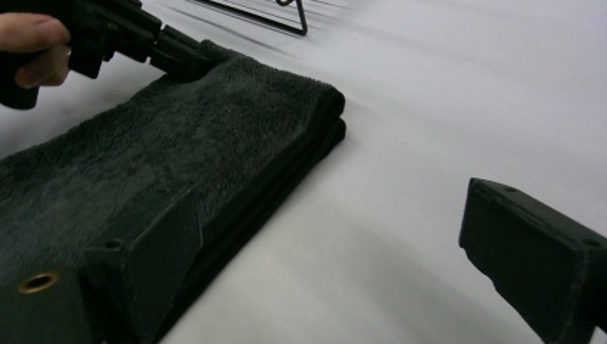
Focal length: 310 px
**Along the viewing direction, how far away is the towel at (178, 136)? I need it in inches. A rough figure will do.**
I'd say 8 in.

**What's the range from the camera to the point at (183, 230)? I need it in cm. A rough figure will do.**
Somewhere near 8 cm.

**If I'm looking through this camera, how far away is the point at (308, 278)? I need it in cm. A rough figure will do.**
Maybe 14 cm.

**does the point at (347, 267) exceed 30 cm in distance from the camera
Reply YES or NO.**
NO

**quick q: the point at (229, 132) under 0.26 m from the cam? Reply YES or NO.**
YES

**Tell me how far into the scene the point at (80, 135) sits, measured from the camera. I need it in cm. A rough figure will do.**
The depth is 21 cm.

